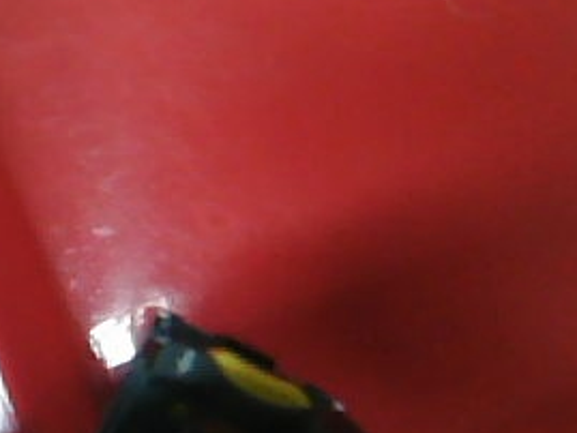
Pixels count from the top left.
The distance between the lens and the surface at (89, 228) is 240 mm.
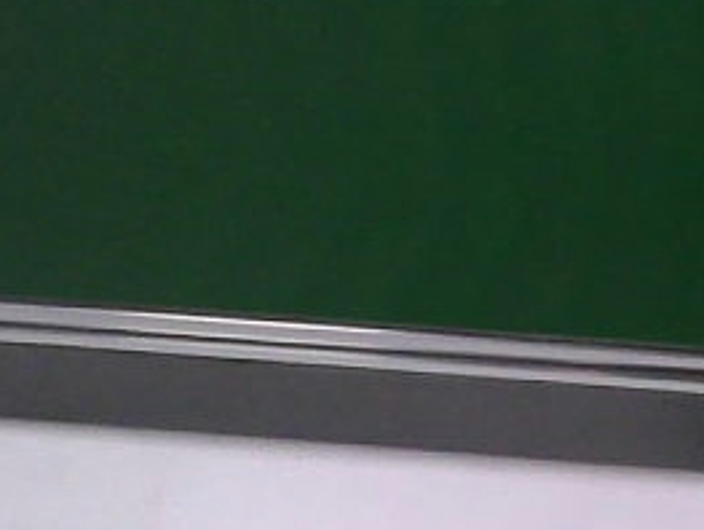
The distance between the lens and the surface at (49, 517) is 368 mm.
